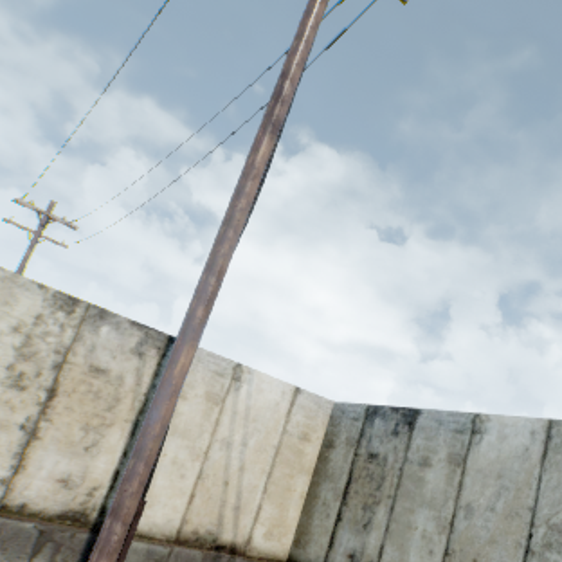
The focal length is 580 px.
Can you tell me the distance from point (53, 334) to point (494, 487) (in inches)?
249

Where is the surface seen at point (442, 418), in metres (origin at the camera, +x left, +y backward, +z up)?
(-2.42, -8.16, -2.07)

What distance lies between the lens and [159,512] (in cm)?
888

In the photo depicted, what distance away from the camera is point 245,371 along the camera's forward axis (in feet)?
32.4

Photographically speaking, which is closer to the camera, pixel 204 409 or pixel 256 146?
pixel 256 146

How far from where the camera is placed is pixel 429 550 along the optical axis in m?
7.29

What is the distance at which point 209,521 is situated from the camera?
9.23 m

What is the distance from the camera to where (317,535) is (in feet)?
30.7

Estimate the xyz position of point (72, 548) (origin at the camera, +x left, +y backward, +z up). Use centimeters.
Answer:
(279, -824, -373)

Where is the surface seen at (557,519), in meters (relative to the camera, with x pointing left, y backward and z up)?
(-3.16, -5.95, -2.75)

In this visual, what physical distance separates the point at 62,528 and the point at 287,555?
12.2 feet

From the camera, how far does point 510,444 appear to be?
22.8ft

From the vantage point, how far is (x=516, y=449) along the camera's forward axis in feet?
22.4

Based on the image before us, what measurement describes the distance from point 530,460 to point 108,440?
5906mm

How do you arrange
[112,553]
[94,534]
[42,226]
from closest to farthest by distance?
[112,553] < [94,534] < [42,226]

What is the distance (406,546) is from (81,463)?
4707mm

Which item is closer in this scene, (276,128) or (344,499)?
(276,128)

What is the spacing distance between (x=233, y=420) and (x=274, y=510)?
178cm

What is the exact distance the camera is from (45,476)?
27.1ft

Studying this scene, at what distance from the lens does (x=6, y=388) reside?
8204mm

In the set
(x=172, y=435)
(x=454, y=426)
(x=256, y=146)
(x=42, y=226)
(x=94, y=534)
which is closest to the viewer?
(x=256, y=146)

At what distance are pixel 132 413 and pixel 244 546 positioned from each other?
293 cm

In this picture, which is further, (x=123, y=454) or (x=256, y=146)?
(x=123, y=454)
